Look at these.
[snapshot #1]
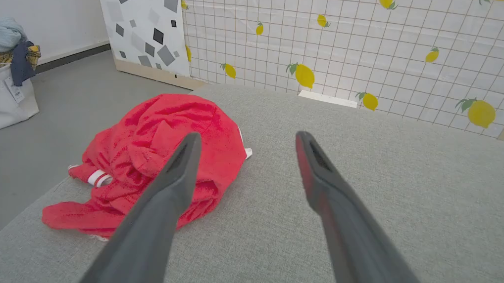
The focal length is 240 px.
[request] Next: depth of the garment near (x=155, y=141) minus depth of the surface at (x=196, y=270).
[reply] It's 34 millimeters deeper.
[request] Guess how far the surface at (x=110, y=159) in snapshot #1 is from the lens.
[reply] It's roughly 242 millimeters from the lens.
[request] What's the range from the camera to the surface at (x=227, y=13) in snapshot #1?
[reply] 943 millimeters or so.
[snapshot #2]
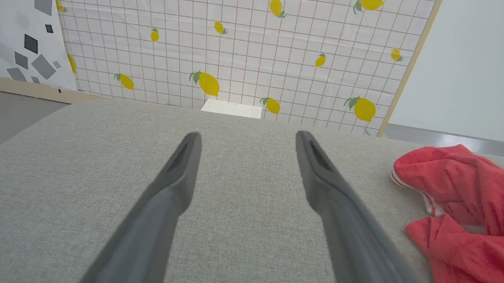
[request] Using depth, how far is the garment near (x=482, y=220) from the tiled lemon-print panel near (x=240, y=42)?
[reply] I get 765 millimeters.
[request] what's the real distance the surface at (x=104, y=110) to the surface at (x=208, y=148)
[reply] Around 213 millimeters, point to point.
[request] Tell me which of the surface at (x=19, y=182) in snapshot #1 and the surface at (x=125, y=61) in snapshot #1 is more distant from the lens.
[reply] It's the surface at (x=125, y=61) in snapshot #1.
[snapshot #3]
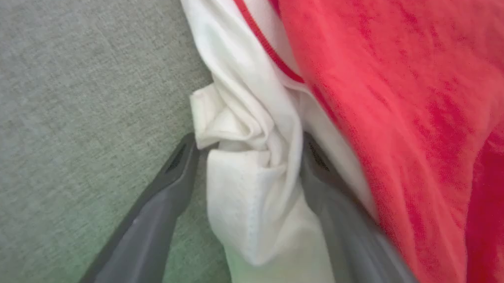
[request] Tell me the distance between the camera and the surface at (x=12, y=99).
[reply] Looks like 78 millimeters.
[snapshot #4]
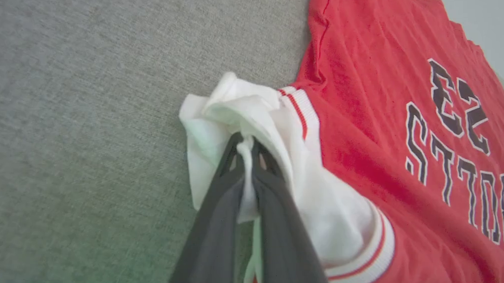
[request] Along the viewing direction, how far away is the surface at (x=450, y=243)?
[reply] The surface at (x=450, y=243) sits about 162 millimeters away.
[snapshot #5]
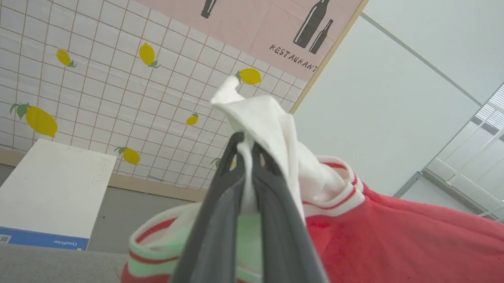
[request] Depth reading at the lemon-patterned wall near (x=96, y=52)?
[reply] 562 millimeters or so.
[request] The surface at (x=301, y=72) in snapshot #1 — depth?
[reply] Looks like 967 millimeters.
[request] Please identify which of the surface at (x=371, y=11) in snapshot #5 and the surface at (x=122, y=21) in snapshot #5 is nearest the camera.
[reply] It's the surface at (x=122, y=21) in snapshot #5.
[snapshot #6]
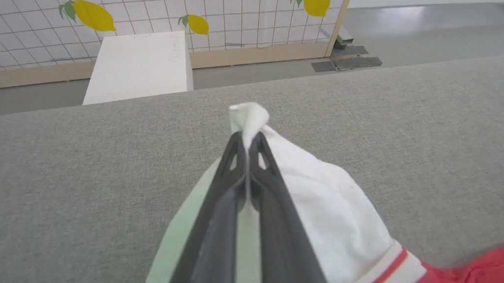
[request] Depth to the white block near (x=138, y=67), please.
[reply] About 558 millimeters from the camera.
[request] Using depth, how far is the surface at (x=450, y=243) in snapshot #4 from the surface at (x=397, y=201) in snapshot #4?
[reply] About 52 millimeters.
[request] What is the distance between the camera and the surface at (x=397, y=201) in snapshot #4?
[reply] The surface at (x=397, y=201) in snapshot #4 sits about 150 millimeters away.
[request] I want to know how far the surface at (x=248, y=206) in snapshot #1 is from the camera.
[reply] It's 263 millimeters away.
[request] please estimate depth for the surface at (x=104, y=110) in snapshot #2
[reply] It's 394 millimeters away.
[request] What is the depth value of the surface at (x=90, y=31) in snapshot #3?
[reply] Maybe 84 millimeters.
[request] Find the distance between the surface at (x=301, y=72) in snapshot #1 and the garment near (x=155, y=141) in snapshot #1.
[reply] Somewhere around 829 millimeters.
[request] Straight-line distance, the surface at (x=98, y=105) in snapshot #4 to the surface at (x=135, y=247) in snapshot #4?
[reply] Looks like 61 millimeters.
